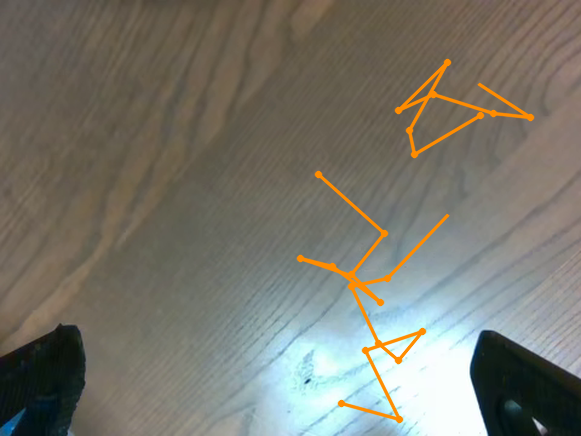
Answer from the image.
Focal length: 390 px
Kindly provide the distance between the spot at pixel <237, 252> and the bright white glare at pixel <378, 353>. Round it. Looks like 15 centimeters.
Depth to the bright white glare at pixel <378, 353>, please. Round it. 34 centimeters from the camera.
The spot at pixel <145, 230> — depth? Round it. That's 33 centimeters.
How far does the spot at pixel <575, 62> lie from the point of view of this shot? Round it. The spot at pixel <575, 62> sits about 30 centimeters away.
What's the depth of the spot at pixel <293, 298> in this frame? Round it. Roughly 33 centimeters.
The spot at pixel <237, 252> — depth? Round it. Depth: 33 centimeters.
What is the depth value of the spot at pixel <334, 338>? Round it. Roughly 34 centimeters.
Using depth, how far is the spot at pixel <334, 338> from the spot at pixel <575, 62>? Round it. About 29 centimeters.
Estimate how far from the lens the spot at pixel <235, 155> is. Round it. 32 centimeters from the camera.
